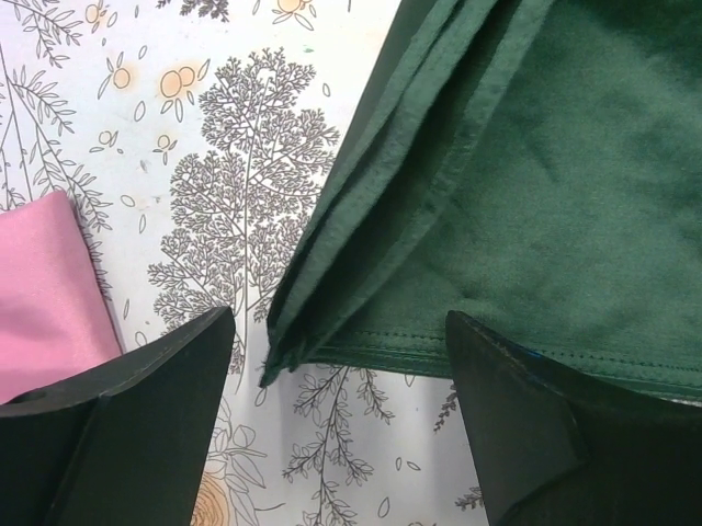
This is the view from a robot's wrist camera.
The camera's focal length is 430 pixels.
range the surface at (278, 36) to the surface at (53, 176) ... 5 in
the surface at (701, 195) depth estimate ... 6 in
depth of the surface at (636, 75) ... 6 in
